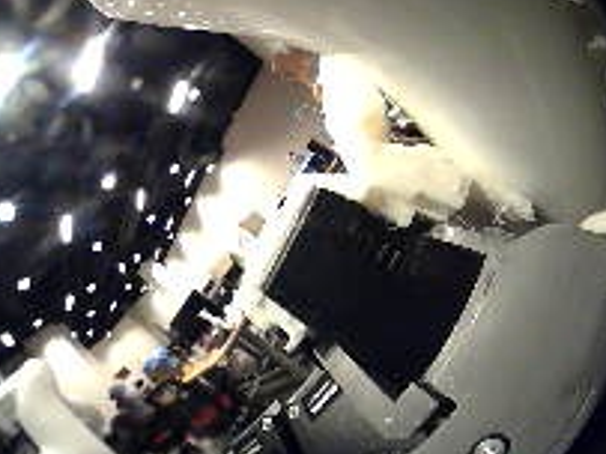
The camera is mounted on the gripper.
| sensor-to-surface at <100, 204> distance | 10 ft |
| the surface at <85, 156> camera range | 8 ft |
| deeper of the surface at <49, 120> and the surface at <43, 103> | the surface at <49, 120> |
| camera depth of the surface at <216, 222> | 21 ft |
